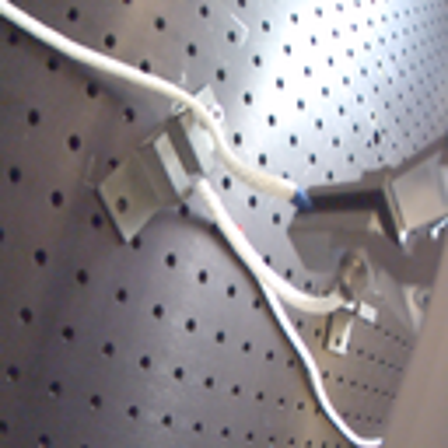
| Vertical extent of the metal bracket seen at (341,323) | 1 inch |
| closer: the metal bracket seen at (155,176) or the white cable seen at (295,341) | the metal bracket |
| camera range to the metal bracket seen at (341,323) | 12 inches |
